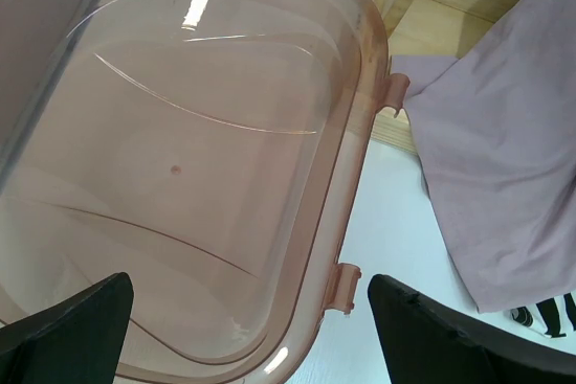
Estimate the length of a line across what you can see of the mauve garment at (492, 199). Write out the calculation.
Real size ≈ 31.7 cm
Opposite edges: (492, 27), (492, 310)
Apparent size = 310 - 27 = 283 px
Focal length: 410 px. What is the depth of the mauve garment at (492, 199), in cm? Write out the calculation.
Distance from the camera = focal length × real size / apparent size = 410 × 31.7 / 283 = 45.9 cm
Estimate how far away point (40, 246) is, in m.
0.390
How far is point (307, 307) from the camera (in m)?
0.308
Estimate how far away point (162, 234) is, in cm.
40.7
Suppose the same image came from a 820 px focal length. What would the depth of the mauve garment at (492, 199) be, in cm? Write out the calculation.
Distance from the camera = focal length × real size / apparent size = 820 × 31.7 / 283 = 91.9 cm
